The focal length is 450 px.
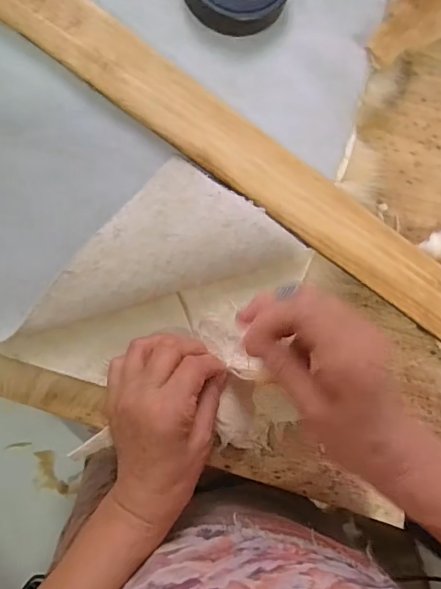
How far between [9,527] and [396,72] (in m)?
1.266

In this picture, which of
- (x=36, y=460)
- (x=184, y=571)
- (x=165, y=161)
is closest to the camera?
(x=184, y=571)

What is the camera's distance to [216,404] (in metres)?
0.330

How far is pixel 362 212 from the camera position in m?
0.363

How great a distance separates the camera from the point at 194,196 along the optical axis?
0.337 meters

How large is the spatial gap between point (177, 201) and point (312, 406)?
0.575 ft

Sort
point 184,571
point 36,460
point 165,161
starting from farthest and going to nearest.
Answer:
point 36,460
point 165,161
point 184,571

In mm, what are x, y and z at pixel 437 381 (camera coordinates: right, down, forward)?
(186, 75, 394)

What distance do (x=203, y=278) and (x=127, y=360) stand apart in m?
0.082

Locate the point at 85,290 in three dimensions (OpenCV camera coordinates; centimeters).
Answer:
(-9.6, -0.3, 31.3)

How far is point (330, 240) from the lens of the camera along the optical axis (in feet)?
1.177

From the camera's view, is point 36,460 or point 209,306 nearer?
point 209,306

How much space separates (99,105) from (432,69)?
0.967 feet

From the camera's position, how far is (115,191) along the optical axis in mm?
337

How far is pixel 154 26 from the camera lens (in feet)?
1.151

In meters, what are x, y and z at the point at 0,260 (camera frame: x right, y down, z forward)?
(-0.162, -0.025, 0.321)

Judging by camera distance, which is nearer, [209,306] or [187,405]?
[187,405]

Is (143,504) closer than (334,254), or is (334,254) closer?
(143,504)

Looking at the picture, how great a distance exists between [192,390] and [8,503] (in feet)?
3.538

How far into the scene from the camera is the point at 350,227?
360 millimetres

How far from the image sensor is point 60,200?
1.080 ft

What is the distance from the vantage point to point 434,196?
0.401m

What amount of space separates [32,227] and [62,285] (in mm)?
56
